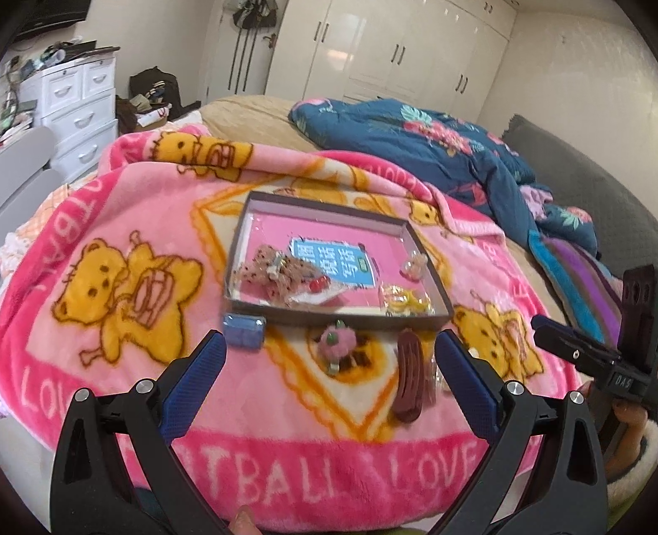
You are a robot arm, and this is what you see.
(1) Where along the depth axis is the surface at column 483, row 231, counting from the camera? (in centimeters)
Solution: 61.6 cm.
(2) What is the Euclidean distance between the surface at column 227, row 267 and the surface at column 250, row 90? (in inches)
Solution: 127.7 in.
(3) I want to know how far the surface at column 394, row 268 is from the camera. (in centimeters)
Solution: 42.3 cm.
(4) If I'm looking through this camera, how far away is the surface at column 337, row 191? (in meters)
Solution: 0.559 m.
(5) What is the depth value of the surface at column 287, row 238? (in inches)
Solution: 15.8 in.
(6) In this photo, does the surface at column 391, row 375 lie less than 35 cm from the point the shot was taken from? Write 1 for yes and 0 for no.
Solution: 1
